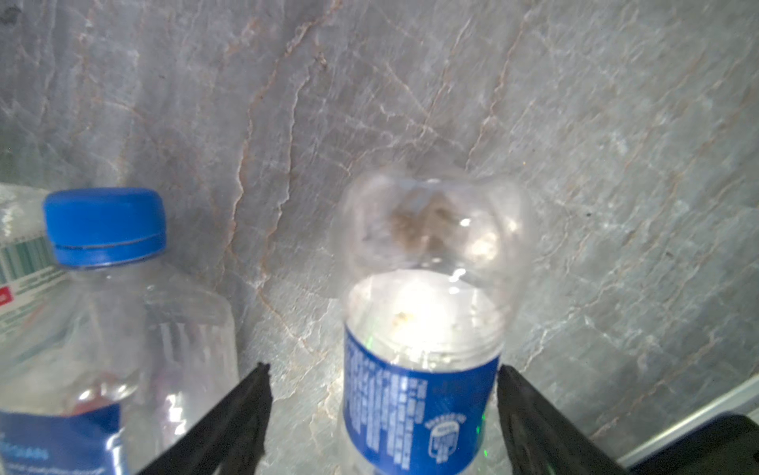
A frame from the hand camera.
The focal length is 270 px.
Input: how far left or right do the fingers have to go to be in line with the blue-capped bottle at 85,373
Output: left: 9.3 centimeters
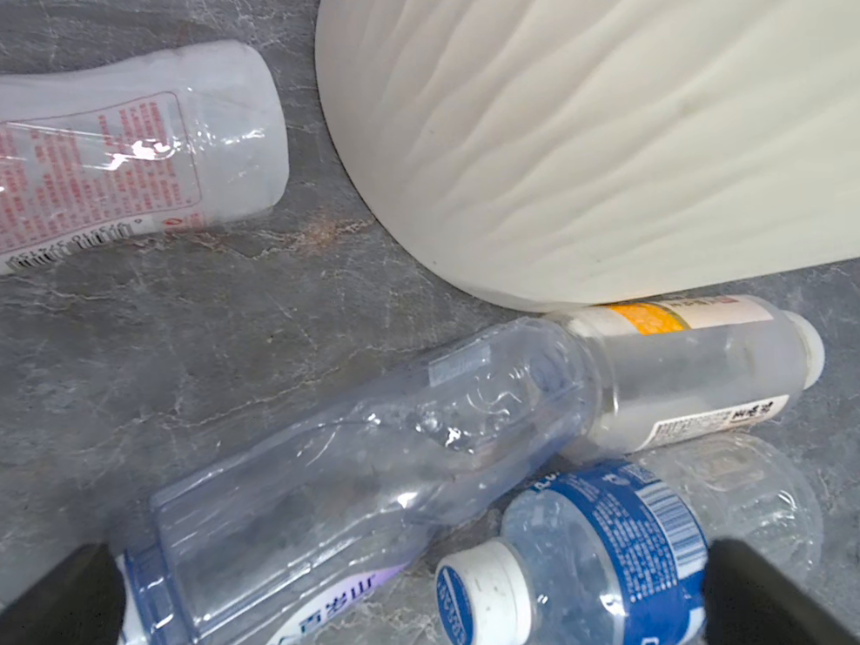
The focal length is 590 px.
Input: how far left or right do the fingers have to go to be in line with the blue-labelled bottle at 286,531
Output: left: 3.1 centimeters
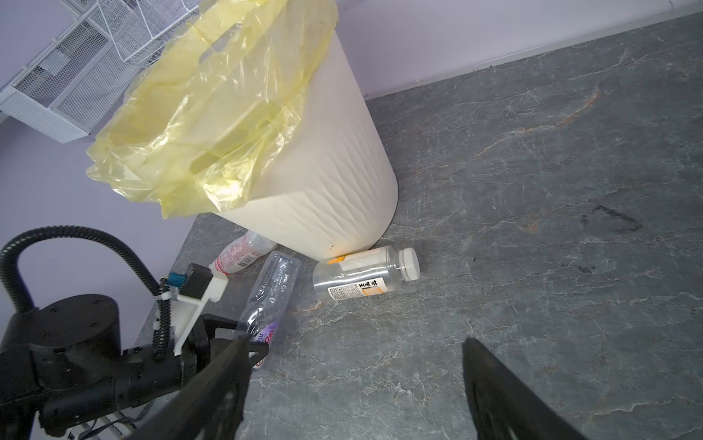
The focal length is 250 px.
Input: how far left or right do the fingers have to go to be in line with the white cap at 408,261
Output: right: 7.1 centimeters
